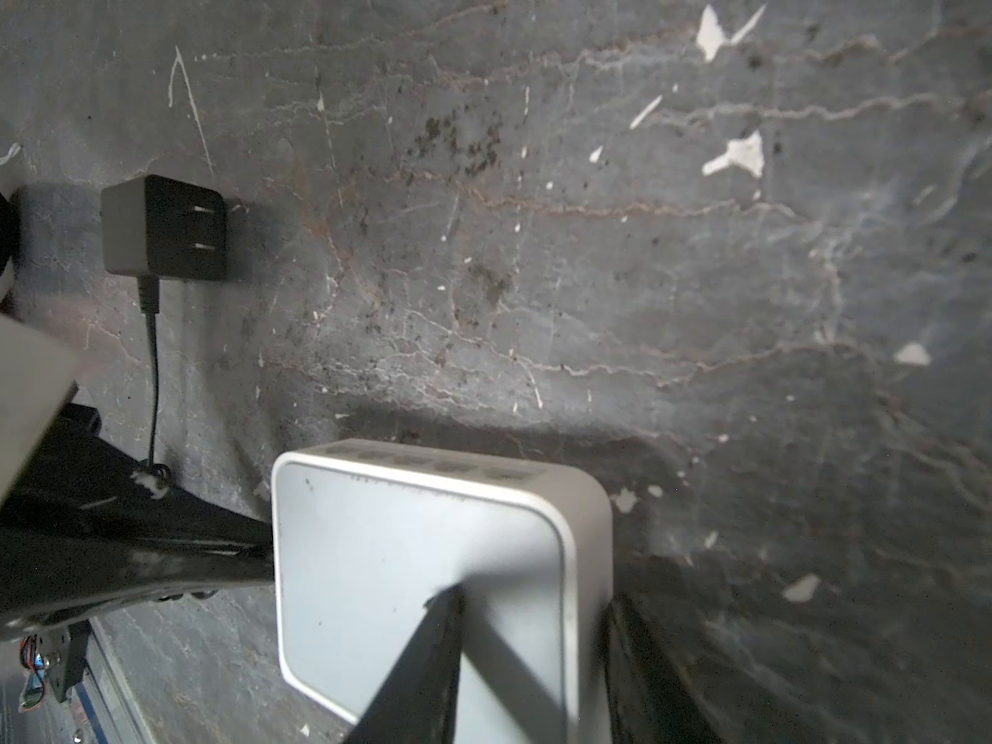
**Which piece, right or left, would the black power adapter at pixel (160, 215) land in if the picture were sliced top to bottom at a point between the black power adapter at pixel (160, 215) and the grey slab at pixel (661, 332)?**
Left

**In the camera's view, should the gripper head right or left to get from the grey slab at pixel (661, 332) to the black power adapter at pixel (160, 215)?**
Left

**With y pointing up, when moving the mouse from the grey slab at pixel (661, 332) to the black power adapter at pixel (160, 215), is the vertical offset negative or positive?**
Positive

